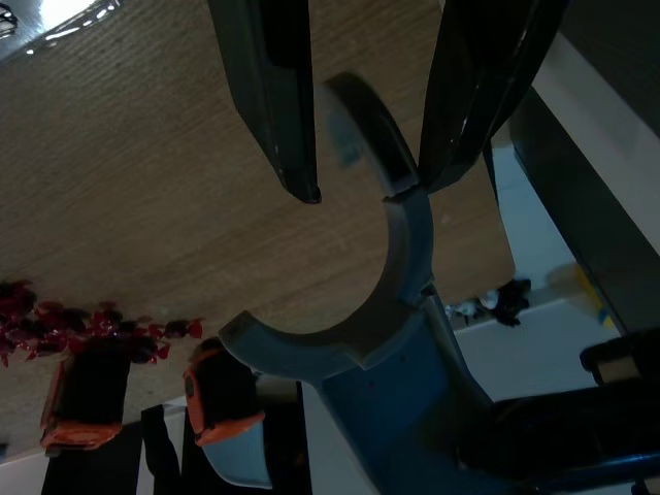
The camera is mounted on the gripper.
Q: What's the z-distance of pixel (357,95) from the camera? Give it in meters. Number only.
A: 0.094
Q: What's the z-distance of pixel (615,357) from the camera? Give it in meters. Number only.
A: 0.151
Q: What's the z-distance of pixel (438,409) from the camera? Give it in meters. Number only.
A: 0.126
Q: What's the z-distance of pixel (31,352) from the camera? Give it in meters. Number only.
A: 0.393
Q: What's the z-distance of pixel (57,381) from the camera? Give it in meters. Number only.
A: 0.394
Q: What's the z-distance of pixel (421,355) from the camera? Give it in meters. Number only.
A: 0.121
